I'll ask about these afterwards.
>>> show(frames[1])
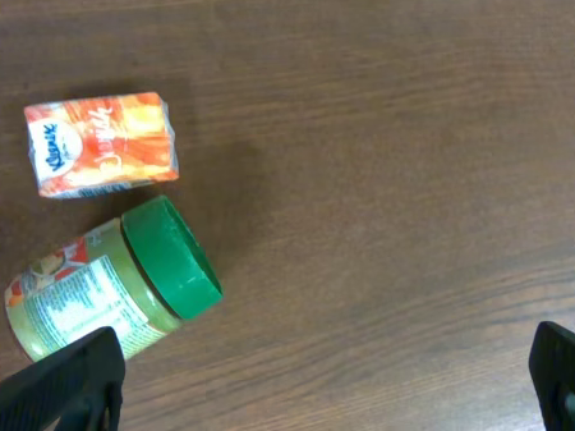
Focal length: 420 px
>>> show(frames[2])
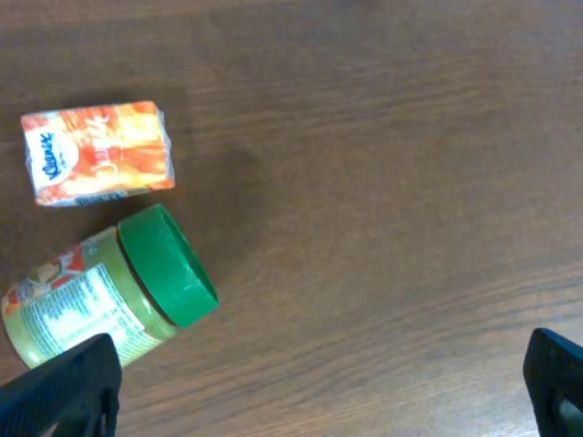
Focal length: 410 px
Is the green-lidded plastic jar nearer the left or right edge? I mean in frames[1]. Left
